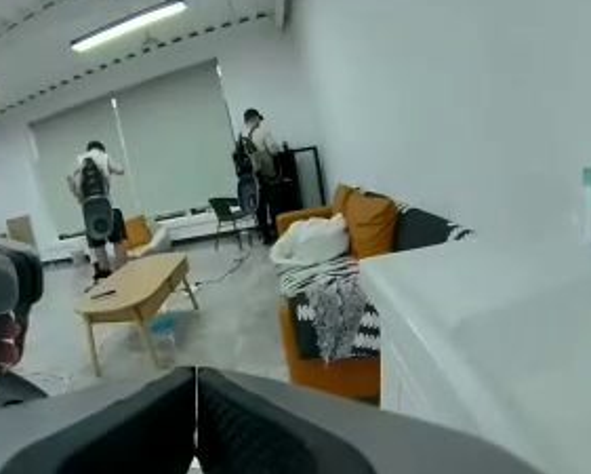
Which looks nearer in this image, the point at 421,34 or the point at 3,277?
the point at 3,277

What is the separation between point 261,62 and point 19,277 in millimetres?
4313

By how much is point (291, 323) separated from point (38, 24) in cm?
319.4

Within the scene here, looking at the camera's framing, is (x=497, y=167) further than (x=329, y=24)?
No

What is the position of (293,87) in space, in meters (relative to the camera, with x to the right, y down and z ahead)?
(0.037, -1.880, 3.843)

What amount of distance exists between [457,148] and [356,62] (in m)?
1.047

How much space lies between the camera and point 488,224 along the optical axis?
3.155ft

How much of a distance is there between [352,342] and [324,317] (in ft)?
0.369

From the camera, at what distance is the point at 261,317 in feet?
6.899

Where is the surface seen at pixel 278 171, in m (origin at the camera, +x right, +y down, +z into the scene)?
(-0.176, -0.736, 3.589)

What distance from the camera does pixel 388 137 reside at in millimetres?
1650

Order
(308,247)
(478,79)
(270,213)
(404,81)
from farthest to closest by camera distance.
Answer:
(270,213) → (308,247) → (404,81) → (478,79)

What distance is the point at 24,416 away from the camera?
5.5 cm

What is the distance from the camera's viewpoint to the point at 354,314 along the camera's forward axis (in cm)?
97.4

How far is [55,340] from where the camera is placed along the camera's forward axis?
188.8 cm

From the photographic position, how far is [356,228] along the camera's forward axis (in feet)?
5.646

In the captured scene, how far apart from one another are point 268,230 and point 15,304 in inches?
143.92

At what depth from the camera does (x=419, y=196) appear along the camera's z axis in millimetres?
1437

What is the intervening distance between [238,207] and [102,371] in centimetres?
248.4

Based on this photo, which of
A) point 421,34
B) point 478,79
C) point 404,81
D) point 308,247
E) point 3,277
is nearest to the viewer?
point 3,277

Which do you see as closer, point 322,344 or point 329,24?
point 322,344

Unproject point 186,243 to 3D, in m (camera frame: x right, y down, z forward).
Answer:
(-1.483, 0.100, 4.173)

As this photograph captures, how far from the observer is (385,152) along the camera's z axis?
1734 millimetres
